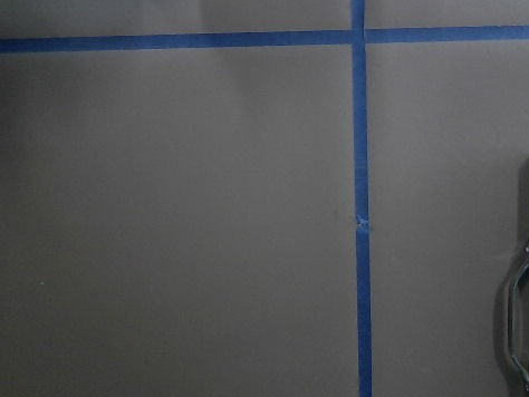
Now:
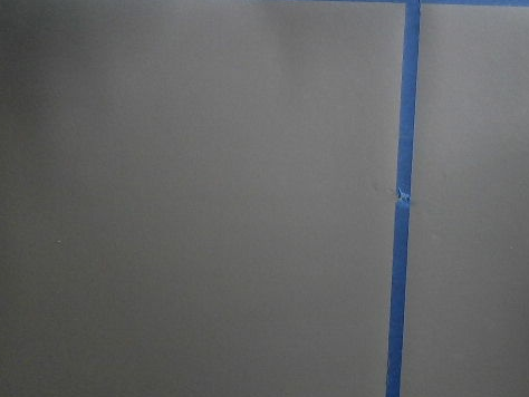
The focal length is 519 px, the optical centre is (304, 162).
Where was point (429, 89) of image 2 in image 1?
[378, 122]
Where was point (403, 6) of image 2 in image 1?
[349, 46]
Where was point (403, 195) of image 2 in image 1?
[362, 221]
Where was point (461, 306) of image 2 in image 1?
[423, 322]
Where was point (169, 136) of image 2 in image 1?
[138, 179]
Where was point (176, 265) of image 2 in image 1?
[153, 301]
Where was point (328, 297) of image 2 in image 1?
[298, 321]
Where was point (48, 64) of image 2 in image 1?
[22, 118]
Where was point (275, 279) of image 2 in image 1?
[246, 308]
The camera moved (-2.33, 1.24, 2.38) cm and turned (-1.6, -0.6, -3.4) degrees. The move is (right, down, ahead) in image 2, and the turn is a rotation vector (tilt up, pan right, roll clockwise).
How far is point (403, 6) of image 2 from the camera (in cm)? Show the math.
Same point in image 1: (349, 46)
Lens distortion: small
With the camera's turn undone = (349, 46) rotated by (1.6, 0.6, 3.4) degrees = (362, 34)
Parallax in x = 362 - 403 = -41 px
Pixels from centre = 362 - 304 = 58 px
Depth = (focal length * move right - pixels from centre * move ahead) / parallax = (519 * (-2.33) - 58 * 2.38) / (-41) = (-1209.27 - 138.04) / (-41) = -1347.31 / (-41) = 32.9 cm
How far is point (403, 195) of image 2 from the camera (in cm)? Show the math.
Same point in image 1: (362, 221)
Lens distortion: small
With the camera's turn undone = (362, 221) rotated by (1.6, 0.6, 3.4) degrees = (364, 210)
Parallax in x = 364 - 403 = -39 px
Pixels from centre = 364 - 304 = 60 px
Depth = (focal length * move right - pixels from centre * move ahead) / parallax = (519 * (-2.33) - 60 * 2.38) / (-39) = (-1209.27 - 142.8) / (-39) = -1352.07 / (-39) = 34.7 cm
